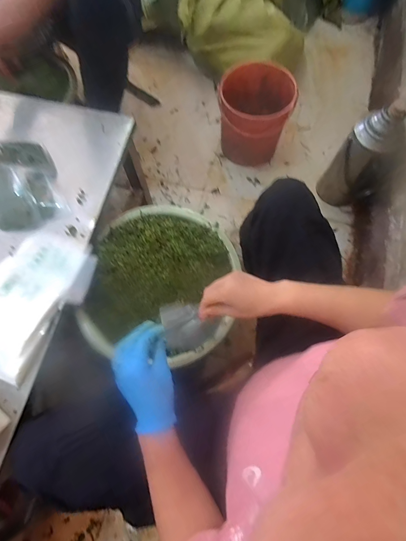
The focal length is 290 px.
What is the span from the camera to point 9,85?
856 mm

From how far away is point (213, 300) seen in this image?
0.45 metres

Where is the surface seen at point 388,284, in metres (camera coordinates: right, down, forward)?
(0.514, 0.038, 0.791)

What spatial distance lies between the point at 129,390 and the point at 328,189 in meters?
1.01

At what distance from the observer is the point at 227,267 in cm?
64.5

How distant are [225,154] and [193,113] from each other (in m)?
0.28

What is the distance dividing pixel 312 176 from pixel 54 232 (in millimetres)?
1008

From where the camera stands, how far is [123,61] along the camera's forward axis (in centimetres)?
74.2

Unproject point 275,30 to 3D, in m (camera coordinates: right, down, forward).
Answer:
(0.273, -0.903, 1.072)

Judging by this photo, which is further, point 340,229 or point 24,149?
point 340,229

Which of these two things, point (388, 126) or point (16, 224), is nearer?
point (16, 224)

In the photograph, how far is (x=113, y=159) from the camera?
66.5 centimetres

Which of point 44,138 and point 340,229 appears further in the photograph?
point 340,229

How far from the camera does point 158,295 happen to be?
614 millimetres

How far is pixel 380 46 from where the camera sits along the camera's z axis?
138.1 centimetres

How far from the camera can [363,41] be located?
4.665ft

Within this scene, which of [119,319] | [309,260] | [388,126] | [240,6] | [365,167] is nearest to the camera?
[309,260]

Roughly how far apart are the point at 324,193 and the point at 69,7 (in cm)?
94.4

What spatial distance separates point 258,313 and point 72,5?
760mm

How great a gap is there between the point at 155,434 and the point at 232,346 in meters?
0.59

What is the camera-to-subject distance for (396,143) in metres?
0.81

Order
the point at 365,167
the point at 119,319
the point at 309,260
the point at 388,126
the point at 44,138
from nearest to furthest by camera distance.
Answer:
the point at 309,260
the point at 119,319
the point at 44,138
the point at 388,126
the point at 365,167

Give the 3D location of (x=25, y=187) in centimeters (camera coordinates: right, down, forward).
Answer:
(-38.5, -17.8, 61.7)
